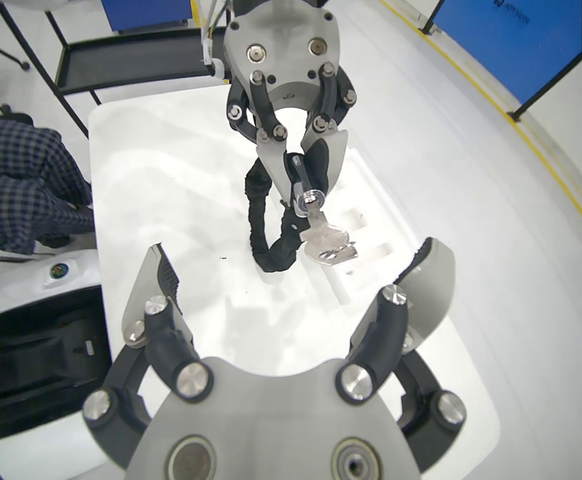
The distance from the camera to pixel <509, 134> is 1843 mm.
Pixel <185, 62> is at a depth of 914 mm.
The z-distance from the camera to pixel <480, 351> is 1006 mm.
